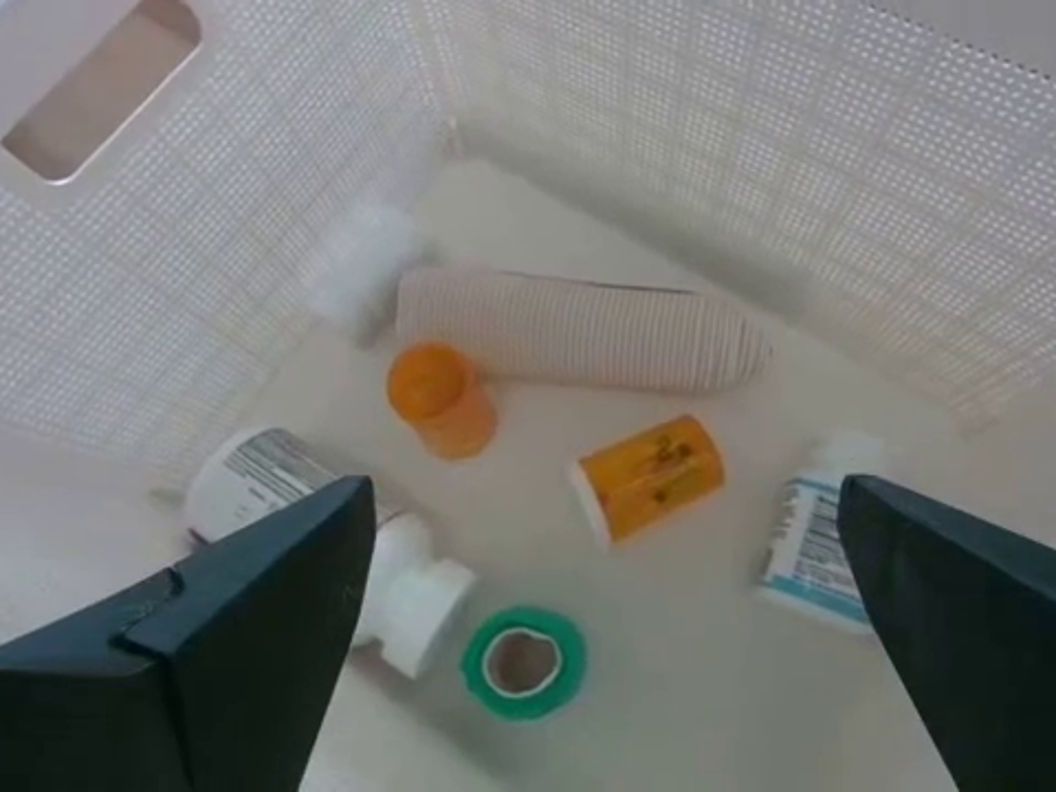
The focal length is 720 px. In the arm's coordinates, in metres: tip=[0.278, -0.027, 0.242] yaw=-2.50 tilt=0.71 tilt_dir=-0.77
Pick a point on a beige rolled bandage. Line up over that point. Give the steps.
Beige rolled bandage: at (581, 331)
Spot straight below the gripper: (655, 606)
Gap right in the image ~ -0.031 m
Gap up in the image ~ 0.136 m
Image right, in the arm's axes = (cos(yaw), sin(yaw)) = (cos(-2.50), sin(-2.50)) = (-0.801, -0.598)
Image up, in the arm's axes = (-sin(yaw), cos(yaw)) = (0.598, -0.801)
Move = gap right * image right + gap up * image up = -0.031 * (-0.801, -0.598) + 0.136 * (0.598, -0.801) = (0.106, -0.090) m
New position = tip + move = (0.278, -0.027) + (0.106, -0.090) = (0.384, -0.117) m
Distance to move = sqrt(0.106**2 + (-0.090)**2) = 0.139 m
Lined up before the move (within 0.02 m)? 0.139 >= 0.02, so no
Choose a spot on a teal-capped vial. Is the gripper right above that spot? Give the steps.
Teal-capped vial: at (522, 663)
Spot straight below the gripper: (655, 606)
Gap right in the image ~ -0.060 m
Gap up in the image ~ -0.027 m
Image right, in the arm's axes = (cos(yaw), sin(yaw)) = (cos(-2.50), sin(-2.50)) = (-0.801, -0.598)
Image up, in the arm's axes = (-sin(yaw), cos(yaw)) = (0.598, -0.801)
Move = gap right * image right + gap up * image up = -0.060 * (-0.801, -0.598) + (-0.027) * (0.598, -0.801) = (0.032, 0.058) m
New position = tip + move = (0.278, -0.027) + (0.032, 0.058) = (0.310, 0.031) m
Distance to move = sqrt(0.032**2 + 0.058**2) = 0.066 m
Lined up (within 0.02 m)? 0.066 >= 0.02, so no
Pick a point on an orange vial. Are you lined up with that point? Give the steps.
Orange vial: at (654, 478)
Spot straight below the gripper: (655, 606)
Gap right in the image ~ 0.002 m
Gap up in the image ~ 0.057 m
Image right, in the arm's axes = (cos(yaw), sin(yaw)) = (cos(-2.50), sin(-2.50)) = (-0.801, -0.598)
Image up, in the arm's axes = (-sin(yaw), cos(yaw)) = (0.598, -0.801)
Move = gap right * image right + gap up * image up = 0.002 * (-0.801, -0.598) + 0.057 * (0.598, -0.801) = (0.032, -0.047) m
New position = tip + move = (0.278, -0.027) + (0.032, -0.047) = (0.310, -0.074) m
Distance to move = sqrt(0.032**2 + (-0.047)**2) = 0.057 m
Lined up (within 0.02 m)? 0.057 >= 0.02, so no
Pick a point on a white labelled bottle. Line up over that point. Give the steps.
White labelled bottle: at (267, 476)
Spot straight below the gripper: (655, 606)
Gap right in the image ~ -0.162 m
Gap up in the image ~ 0.050 m
Image right, in the arm's axes = (cos(yaw), sin(yaw)) = (cos(-2.50), sin(-2.50)) = (-0.801, -0.598)
Image up, in the arm's axes = (-sin(yaw), cos(yaw)) = (0.598, -0.801)
Move = gap right * image right + gap up * image up = -0.162 * (-0.801, -0.598) + 0.050 * (0.598, -0.801) = (0.160, 0.057) m
New position = tip + move = (0.278, -0.027) + (0.160, 0.057) = (0.438, 0.030) m
Distance to move = sqrt(0.160**2 + 0.057**2) = 0.170 m
Lined up before the move (within 0.02 m)? 0.170 >= 0.02, so no
